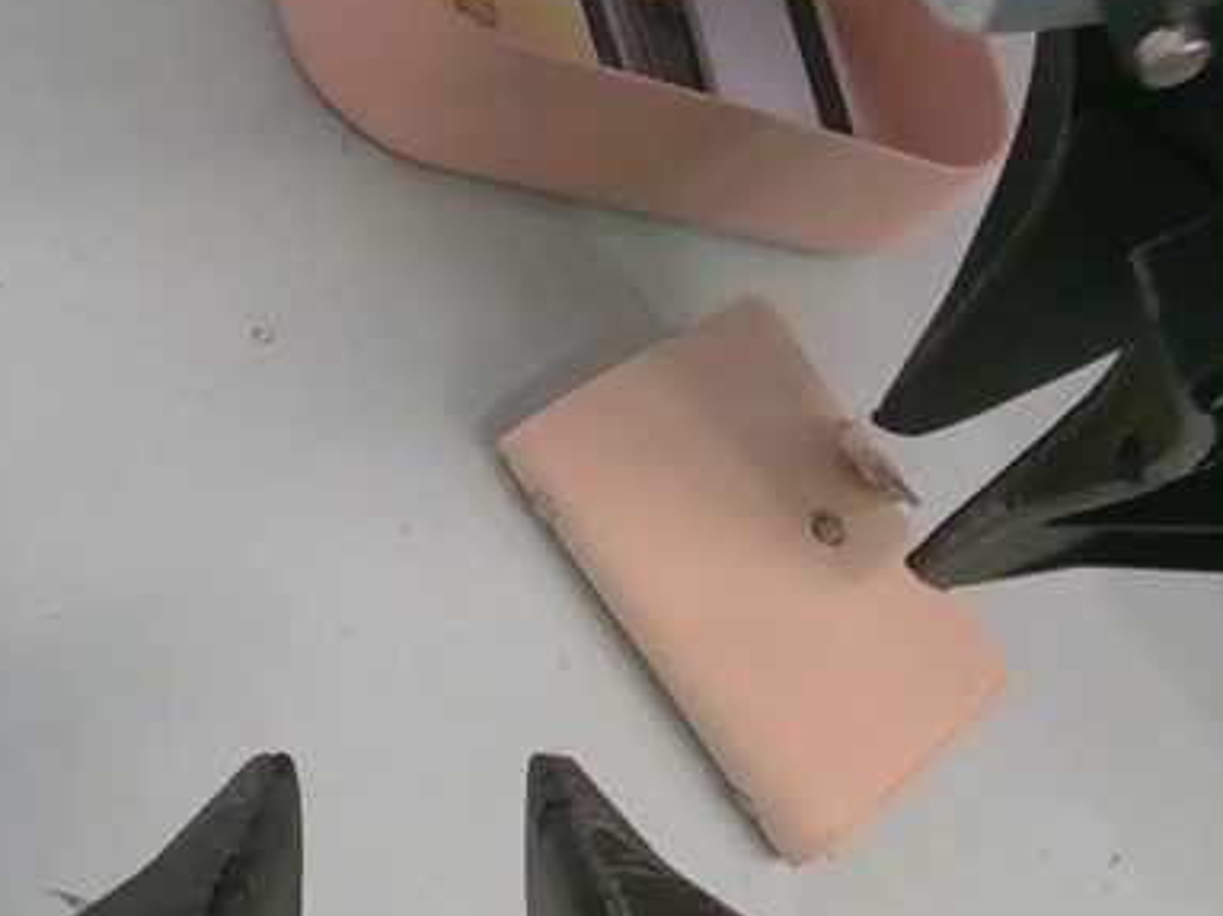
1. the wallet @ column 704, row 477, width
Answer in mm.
103 millimetres
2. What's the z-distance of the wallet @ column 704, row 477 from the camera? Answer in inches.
11 inches
